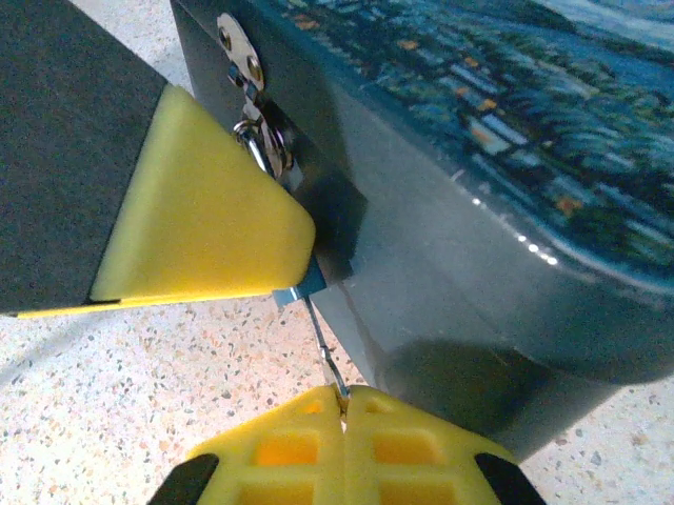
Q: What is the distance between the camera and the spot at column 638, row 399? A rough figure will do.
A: 5 in
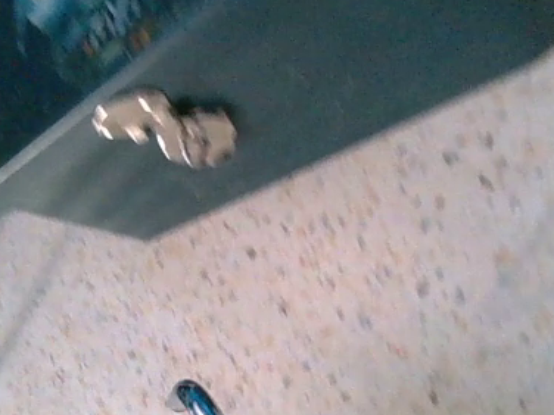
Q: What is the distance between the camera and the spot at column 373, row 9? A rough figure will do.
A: 5 in
